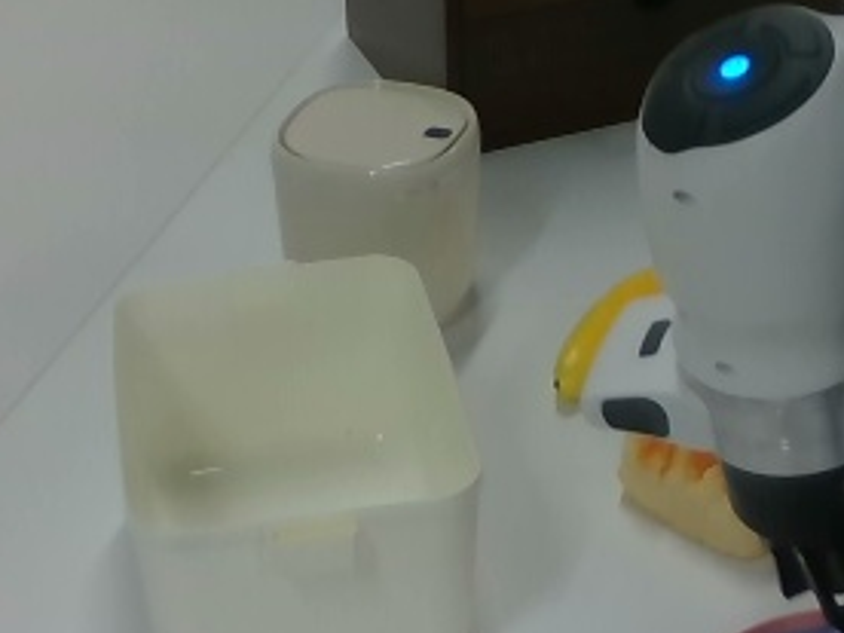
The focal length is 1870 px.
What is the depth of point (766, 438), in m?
0.74
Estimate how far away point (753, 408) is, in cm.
72.6
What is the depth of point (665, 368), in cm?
76.3
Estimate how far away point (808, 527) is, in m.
0.78
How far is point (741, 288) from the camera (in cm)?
67.9
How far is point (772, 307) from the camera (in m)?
0.68
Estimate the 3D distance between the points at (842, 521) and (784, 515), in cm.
2.4
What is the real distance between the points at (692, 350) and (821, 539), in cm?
11.5
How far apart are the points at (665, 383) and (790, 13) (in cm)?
16.4
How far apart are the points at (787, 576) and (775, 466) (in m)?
0.18
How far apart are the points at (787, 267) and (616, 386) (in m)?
0.12
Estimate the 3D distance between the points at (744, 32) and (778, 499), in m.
0.21
